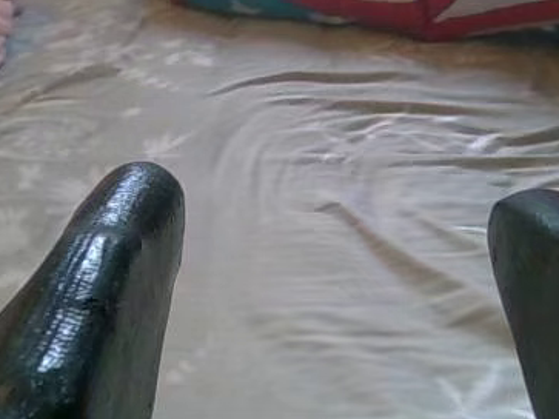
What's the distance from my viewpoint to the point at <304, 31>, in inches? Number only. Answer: 35.0
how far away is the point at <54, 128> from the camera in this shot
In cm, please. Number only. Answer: 68.3
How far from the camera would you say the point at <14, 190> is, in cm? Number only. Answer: 59.7
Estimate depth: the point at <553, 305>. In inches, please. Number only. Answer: 3.2
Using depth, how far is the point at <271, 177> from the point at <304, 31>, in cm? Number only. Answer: 35.6
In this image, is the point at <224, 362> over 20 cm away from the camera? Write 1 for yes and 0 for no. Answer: 1
